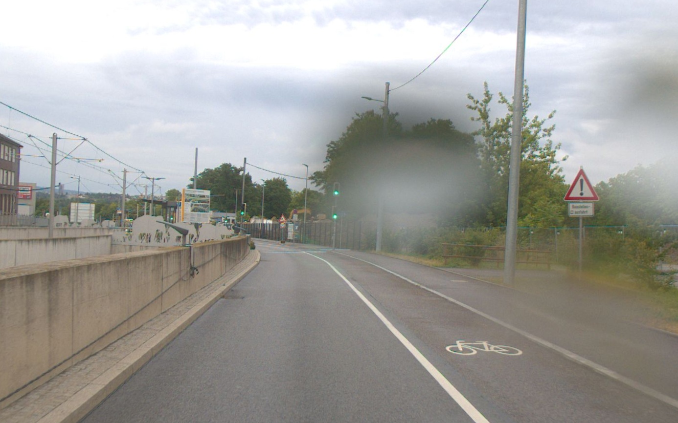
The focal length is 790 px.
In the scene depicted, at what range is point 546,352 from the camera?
10052 millimetres

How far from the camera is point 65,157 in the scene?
54.0 m

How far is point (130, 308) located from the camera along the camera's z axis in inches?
400

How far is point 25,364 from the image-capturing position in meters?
6.24

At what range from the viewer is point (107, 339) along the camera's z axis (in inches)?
352

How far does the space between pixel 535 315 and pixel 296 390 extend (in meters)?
7.85

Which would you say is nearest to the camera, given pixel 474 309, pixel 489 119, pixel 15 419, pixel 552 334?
pixel 15 419

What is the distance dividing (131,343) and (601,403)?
5.28 metres

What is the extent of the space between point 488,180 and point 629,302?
4269cm

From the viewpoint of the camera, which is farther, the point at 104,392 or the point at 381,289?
the point at 381,289

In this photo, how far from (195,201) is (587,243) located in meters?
54.6

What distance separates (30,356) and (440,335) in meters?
6.56

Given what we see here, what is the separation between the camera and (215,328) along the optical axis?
11908 millimetres

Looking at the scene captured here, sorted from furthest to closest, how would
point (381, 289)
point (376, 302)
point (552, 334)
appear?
point (381, 289) → point (376, 302) → point (552, 334)

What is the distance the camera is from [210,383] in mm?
7704

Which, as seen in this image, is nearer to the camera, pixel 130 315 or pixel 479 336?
pixel 130 315

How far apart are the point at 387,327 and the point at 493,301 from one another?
5078 millimetres

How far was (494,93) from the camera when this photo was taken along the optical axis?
2368 inches

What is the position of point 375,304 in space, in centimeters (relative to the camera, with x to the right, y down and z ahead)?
(75, 183, 1620)

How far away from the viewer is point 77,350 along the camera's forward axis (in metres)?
7.74

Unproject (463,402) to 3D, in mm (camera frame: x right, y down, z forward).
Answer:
(1127, 1646, 7137)

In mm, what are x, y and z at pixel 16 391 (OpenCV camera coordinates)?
(-2520, 1344, 6091)
